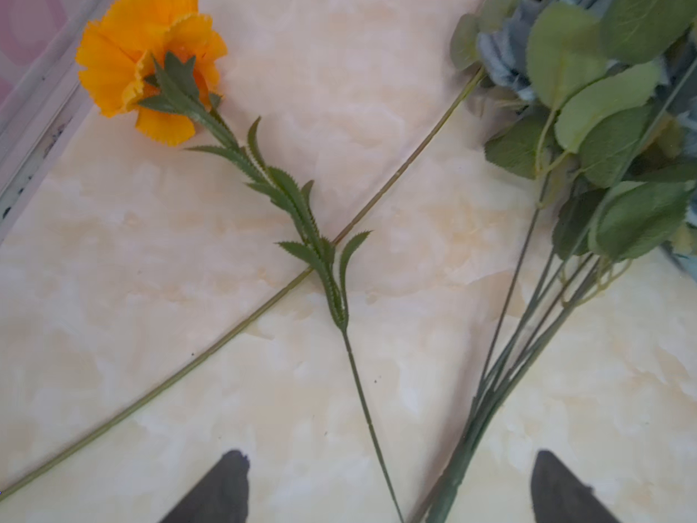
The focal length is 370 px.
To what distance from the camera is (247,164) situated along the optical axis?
0.20m

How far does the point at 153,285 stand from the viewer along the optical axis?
0.21 metres

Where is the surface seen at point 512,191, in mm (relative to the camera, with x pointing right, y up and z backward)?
(108, 43, -236)

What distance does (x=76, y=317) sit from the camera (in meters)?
0.20

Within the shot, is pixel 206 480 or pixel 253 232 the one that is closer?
pixel 206 480

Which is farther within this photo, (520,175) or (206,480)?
(520,175)

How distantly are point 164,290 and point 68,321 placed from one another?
45 mm

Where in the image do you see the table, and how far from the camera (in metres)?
[676, 416], 0.203 metres

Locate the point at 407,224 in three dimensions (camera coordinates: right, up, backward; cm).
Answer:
(3.6, 2.1, -22.6)

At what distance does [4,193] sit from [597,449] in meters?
0.37

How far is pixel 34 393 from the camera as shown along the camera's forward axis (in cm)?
19.2

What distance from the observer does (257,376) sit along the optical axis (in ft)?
0.65

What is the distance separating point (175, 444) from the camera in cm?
18.9

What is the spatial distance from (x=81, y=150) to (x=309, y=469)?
206 mm

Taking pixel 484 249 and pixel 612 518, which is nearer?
pixel 612 518

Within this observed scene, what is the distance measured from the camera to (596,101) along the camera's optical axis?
0.555ft

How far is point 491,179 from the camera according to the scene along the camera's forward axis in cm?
23.7

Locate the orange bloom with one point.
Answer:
[148, 57]

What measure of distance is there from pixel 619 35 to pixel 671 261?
0.16 metres
